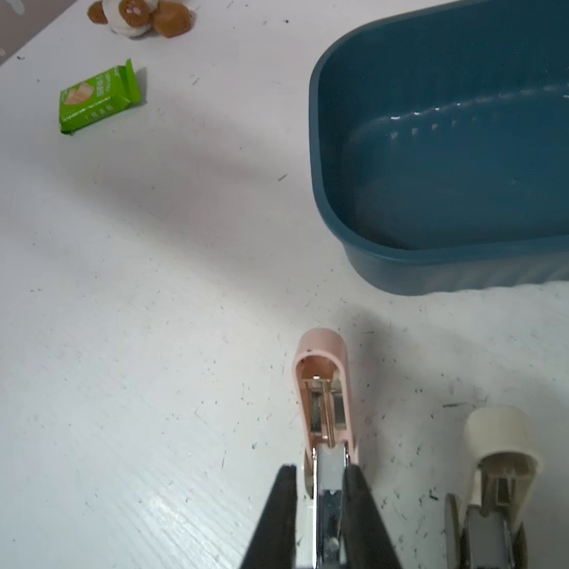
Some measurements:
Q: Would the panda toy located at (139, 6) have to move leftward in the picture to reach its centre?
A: no
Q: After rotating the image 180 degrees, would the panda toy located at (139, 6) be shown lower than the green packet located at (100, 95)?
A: yes
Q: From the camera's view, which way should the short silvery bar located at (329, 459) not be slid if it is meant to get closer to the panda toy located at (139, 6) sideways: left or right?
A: right
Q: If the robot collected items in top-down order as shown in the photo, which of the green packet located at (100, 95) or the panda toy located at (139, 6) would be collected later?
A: the green packet
